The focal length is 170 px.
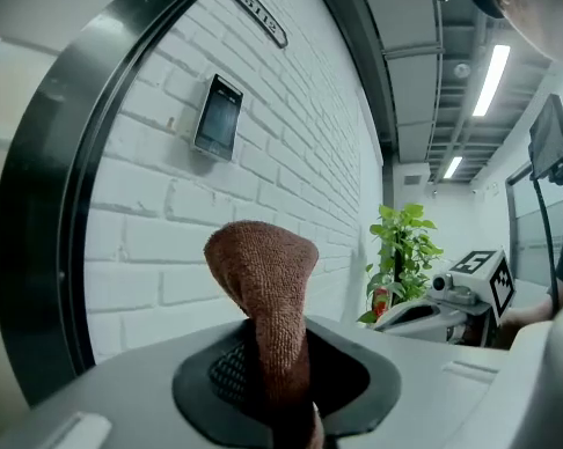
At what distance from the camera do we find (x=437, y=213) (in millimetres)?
4393

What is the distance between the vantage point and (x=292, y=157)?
501mm

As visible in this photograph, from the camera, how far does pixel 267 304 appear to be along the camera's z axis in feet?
0.25

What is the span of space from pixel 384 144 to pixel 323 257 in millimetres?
3794

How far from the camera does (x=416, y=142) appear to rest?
2531 mm

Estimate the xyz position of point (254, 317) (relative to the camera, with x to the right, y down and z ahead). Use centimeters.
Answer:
(-1.3, 4.5, 7.7)

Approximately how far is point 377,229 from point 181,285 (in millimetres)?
1376

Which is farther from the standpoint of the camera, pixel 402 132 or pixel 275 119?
pixel 402 132

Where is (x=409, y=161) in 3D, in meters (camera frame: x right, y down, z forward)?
(2.767, -1.405, 3.205)

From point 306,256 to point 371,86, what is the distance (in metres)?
3.00

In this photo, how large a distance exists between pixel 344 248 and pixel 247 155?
2.621 feet

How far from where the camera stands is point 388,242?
1211mm

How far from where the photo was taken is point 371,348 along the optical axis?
2.34 inches

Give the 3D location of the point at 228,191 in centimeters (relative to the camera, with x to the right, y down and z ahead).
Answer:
(-10.0, -6.3, 32.2)

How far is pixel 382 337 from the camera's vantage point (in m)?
0.07

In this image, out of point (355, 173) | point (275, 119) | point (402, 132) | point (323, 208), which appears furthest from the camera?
point (402, 132)

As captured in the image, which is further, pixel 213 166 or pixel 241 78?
pixel 241 78

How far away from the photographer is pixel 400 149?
292.5 centimetres

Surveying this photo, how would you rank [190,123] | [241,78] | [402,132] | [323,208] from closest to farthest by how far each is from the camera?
[190,123], [241,78], [323,208], [402,132]

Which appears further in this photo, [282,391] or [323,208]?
[323,208]

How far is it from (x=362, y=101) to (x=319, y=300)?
1.92m

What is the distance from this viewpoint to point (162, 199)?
0.22m

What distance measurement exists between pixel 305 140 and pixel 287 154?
5.32 inches
